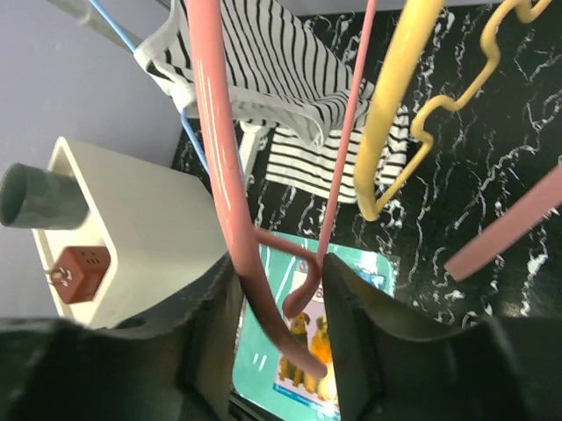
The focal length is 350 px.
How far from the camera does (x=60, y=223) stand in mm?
503

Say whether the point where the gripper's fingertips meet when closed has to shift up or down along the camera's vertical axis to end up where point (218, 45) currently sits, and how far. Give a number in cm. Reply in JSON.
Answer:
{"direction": "up", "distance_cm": 7.1}

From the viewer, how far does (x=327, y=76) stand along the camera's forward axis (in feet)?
1.531

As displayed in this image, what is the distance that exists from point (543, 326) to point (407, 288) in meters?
0.497

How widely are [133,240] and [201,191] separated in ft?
0.926

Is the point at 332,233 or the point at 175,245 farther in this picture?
the point at 332,233

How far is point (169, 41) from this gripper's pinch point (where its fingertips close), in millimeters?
199

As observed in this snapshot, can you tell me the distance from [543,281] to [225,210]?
18.11 inches

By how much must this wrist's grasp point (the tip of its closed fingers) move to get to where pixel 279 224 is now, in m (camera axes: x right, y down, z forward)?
(-0.007, -0.002, 0.478)

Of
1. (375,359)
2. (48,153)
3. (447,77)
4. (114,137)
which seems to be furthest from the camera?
(114,137)

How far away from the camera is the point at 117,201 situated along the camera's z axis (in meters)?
0.485

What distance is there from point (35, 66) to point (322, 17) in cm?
51.0

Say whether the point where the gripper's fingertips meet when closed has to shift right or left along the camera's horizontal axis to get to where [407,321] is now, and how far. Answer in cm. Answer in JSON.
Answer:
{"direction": "right", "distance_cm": 2.9}

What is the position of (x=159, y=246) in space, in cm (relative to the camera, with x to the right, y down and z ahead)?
(-17.2, 4.4, 47.1)

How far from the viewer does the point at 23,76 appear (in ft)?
1.842

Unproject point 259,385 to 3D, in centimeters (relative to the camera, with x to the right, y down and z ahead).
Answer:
(-4.4, 29.9, 59.7)

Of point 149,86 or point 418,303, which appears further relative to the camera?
point 149,86

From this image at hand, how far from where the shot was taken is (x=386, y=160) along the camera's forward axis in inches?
19.82

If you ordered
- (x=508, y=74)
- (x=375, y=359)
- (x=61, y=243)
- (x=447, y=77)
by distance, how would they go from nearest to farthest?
1. (x=375, y=359)
2. (x=508, y=74)
3. (x=447, y=77)
4. (x=61, y=243)

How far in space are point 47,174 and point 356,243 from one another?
467 millimetres

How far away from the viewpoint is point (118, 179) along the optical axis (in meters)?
0.532

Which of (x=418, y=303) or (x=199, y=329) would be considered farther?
(x=418, y=303)

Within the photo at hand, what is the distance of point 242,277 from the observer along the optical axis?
122 mm

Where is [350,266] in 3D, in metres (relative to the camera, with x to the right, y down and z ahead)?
(0.104, 0.082, 0.542)

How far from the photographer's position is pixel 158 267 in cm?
46.0

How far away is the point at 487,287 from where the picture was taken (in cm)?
44.5

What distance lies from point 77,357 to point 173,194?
610 mm
